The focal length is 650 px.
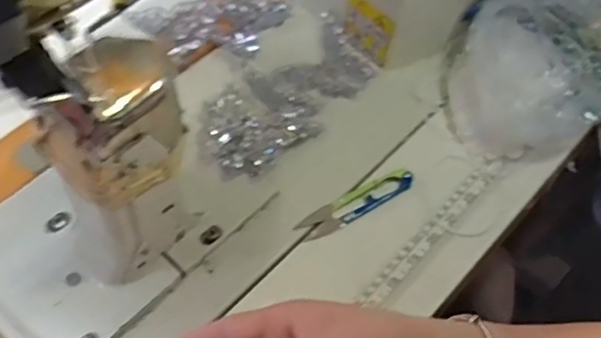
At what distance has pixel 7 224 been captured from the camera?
48.3 cm

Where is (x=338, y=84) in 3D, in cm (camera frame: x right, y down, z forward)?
(3.3, -7.3, 56.3)

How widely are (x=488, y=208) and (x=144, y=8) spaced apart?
34.4 centimetres

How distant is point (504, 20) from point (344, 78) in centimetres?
14.5

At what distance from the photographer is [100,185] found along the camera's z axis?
35.8 cm

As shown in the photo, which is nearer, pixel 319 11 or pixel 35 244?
pixel 35 244

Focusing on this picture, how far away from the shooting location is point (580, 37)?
1.795 feet

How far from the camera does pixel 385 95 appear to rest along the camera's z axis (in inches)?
22.25

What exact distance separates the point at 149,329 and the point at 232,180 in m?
0.127

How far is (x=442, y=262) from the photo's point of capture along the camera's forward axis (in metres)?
0.494

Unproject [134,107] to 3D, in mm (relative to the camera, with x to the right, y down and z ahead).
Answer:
(-85, -31, 343)

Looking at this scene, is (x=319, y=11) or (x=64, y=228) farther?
(x=319, y=11)

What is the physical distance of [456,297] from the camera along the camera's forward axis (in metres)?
0.715

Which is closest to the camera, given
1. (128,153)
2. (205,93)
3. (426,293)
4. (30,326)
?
(128,153)

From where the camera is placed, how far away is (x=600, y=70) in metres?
0.541

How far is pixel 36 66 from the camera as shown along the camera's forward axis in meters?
0.300

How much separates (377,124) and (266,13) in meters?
0.143

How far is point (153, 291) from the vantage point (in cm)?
46.5

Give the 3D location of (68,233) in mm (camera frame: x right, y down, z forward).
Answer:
(-165, 47, 475)

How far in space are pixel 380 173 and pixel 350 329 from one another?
20.1 cm

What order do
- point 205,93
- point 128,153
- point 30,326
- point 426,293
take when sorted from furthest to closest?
point 205,93, point 426,293, point 30,326, point 128,153

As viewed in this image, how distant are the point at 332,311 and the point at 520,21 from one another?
0.315 meters

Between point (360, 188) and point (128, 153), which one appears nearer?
point (128, 153)
